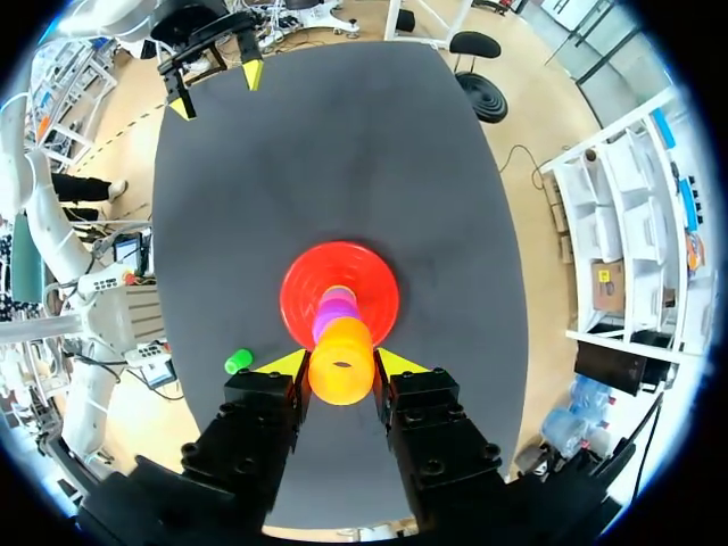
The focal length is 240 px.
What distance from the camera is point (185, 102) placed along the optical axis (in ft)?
0.626

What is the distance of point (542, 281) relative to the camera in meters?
1.041

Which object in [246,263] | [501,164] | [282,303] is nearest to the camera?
[282,303]

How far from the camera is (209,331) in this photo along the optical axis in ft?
1.154

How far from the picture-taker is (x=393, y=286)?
332mm

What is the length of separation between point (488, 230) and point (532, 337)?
1.150m

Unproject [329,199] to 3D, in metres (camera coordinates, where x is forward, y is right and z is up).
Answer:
(0.358, -0.032, 0.101)

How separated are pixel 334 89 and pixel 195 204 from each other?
33.6 centimetres

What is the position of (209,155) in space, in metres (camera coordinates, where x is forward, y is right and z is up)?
(0.363, -0.265, 0.209)

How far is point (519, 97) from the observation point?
1.086 meters

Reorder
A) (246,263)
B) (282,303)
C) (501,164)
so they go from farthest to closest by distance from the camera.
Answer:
(501,164), (246,263), (282,303)

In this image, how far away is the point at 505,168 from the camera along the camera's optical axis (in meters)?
1.063

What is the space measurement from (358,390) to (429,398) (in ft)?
0.120

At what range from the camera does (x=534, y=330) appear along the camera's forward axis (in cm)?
103.2

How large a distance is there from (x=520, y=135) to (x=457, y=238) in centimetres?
139.5

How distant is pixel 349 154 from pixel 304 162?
0.075 metres

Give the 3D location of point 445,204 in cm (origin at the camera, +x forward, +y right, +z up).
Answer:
(35.5, 15.1, 9.8)

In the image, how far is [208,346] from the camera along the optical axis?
13.81 inches

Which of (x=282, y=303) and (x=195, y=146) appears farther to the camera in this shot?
(x=195, y=146)

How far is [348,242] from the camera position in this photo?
0.353m

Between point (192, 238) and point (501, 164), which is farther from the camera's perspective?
point (501, 164)

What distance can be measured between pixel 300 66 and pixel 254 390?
0.553 m

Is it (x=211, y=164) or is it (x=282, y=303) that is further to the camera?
(x=211, y=164)
